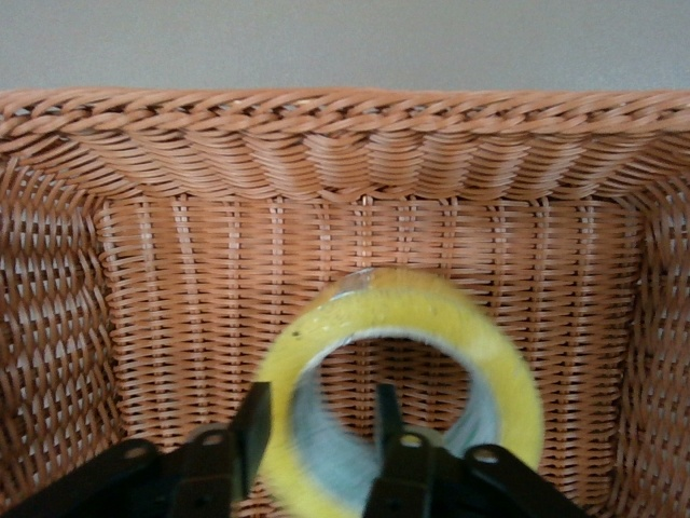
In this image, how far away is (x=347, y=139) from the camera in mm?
162

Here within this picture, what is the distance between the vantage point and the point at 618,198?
0.202m

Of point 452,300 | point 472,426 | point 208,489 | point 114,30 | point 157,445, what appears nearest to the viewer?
point 208,489

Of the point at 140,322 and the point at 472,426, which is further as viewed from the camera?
the point at 140,322

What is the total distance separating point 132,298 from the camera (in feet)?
0.732

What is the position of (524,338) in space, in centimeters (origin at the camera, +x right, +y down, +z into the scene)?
(9.2, 3.9, 21.9)

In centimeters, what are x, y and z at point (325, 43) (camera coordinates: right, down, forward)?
(-1.1, -10.7, 20.3)

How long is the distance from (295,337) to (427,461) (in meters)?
0.066

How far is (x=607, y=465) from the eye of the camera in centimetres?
22.7

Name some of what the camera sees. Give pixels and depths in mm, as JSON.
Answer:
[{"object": "basket walls", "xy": [345, 119], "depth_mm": 153}, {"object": "tape", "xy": [410, 309], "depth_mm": 152}]

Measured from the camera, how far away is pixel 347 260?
21.6 cm

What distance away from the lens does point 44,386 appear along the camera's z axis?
198 mm

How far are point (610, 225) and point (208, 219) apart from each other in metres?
0.203

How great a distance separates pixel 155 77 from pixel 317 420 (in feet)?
0.604

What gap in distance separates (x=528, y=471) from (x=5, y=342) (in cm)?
21.1

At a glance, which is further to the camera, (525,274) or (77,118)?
(525,274)

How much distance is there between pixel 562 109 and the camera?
0.147 metres

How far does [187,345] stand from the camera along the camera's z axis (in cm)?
22.7
